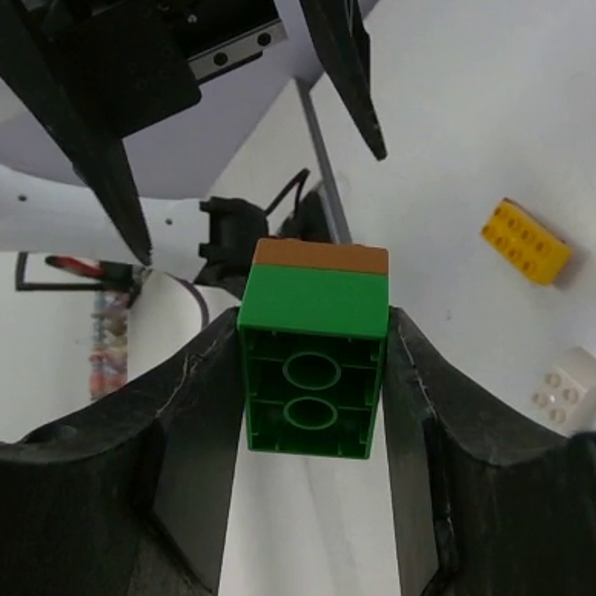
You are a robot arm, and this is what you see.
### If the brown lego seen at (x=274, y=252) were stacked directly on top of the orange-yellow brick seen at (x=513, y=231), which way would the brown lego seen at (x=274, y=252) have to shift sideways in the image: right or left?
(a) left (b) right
b

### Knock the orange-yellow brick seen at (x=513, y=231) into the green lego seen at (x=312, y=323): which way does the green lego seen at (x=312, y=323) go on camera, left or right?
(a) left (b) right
a

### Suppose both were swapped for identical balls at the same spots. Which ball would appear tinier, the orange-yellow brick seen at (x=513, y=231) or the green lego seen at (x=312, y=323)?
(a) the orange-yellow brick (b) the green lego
a

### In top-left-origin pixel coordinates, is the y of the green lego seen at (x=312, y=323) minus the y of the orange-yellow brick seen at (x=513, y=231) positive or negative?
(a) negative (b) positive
b

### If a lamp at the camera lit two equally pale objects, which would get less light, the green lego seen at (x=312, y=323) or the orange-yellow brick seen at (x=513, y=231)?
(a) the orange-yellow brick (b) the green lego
a

